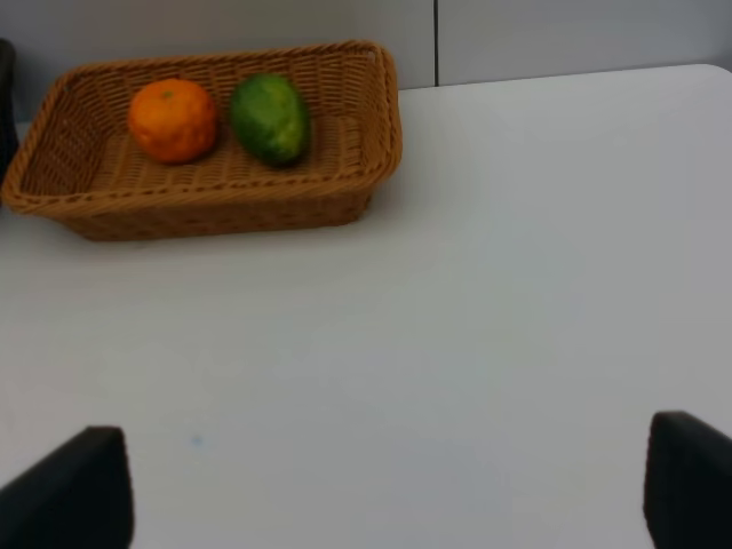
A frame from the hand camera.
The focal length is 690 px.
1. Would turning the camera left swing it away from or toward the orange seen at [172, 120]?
Toward.
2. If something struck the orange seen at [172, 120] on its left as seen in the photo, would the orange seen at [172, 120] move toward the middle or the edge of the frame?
The middle.
